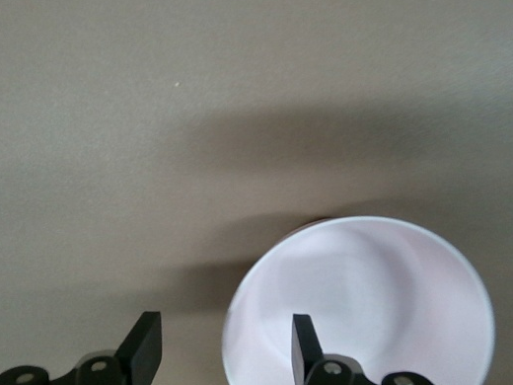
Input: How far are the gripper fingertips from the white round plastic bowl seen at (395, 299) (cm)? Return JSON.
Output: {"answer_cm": 9.7}
